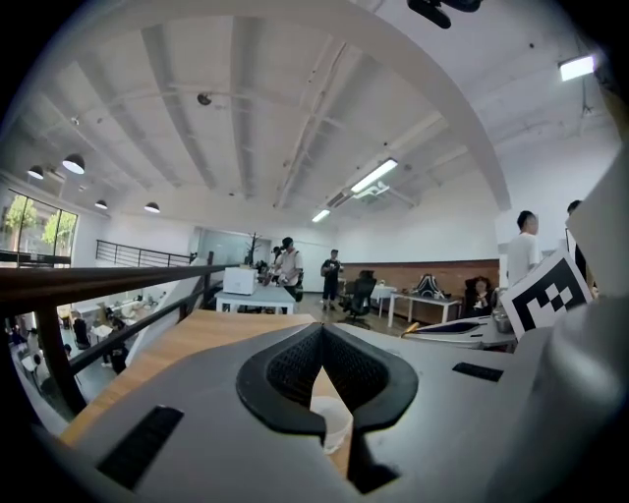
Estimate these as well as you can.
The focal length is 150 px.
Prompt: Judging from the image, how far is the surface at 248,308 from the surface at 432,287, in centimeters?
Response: About 347.7 centimeters apart.

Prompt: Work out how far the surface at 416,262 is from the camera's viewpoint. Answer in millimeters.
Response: Depth: 2951 millimeters.

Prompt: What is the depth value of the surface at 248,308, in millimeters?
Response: It's roughly 2775 millimeters from the lens.

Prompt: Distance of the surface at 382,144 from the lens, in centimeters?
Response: The depth is 222.4 centimeters.

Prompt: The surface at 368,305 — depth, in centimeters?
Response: I'd estimate 252.1 centimeters.

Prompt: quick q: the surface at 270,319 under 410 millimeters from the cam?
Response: Nope

